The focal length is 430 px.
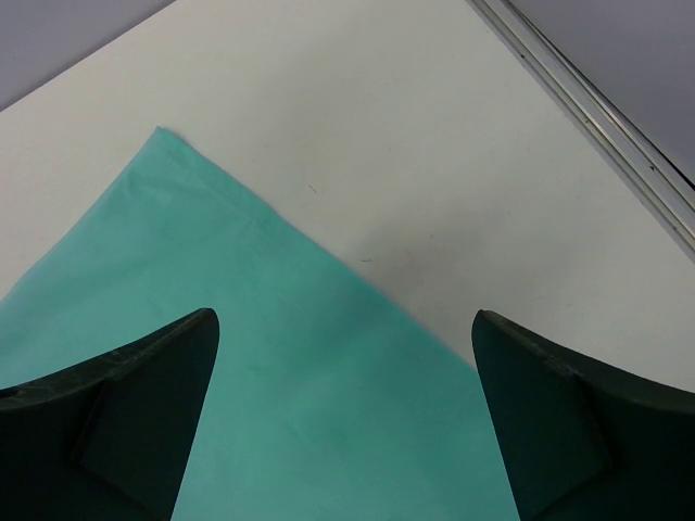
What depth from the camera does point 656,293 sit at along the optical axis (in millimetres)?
285

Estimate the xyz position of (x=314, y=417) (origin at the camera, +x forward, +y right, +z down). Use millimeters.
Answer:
(270, -20, 100)

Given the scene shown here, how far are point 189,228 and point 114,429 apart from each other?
8.58 inches

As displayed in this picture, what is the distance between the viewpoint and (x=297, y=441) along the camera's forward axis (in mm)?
268

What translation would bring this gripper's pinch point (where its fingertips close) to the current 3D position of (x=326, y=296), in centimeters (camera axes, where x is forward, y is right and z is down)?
(13.3, -1.0, 0.6)

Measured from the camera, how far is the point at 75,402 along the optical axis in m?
0.074

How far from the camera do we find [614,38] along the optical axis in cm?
30.4

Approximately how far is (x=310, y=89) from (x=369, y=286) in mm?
147

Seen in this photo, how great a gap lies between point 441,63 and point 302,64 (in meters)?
0.101

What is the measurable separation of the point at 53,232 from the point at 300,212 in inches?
6.61

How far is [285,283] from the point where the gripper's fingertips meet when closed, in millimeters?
139

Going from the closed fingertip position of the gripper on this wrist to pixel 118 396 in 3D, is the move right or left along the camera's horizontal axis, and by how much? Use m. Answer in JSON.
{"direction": "left", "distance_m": 0.044}

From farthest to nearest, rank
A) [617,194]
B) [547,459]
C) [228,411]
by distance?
[617,194] → [228,411] → [547,459]

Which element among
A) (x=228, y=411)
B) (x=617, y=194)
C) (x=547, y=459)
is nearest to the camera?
(x=547, y=459)

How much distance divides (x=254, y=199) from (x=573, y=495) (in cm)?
25.1

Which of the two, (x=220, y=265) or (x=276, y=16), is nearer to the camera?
(x=220, y=265)

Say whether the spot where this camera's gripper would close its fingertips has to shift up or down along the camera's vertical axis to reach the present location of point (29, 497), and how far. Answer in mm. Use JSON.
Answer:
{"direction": "down", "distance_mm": 18}

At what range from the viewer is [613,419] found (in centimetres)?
6.9

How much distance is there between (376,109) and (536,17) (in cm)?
16.0

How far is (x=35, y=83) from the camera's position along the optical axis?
0.999 feet

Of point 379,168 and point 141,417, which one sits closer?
point 141,417

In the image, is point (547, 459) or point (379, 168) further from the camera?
point (379, 168)

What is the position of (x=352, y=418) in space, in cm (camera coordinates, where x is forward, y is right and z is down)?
(27.0, 0.5, 10.1)

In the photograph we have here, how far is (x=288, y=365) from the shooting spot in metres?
0.275

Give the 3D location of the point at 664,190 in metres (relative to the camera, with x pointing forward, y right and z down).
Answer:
(0.304, 0.229, -0.049)

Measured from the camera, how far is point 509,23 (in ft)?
1.055

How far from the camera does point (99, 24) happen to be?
0.300 metres
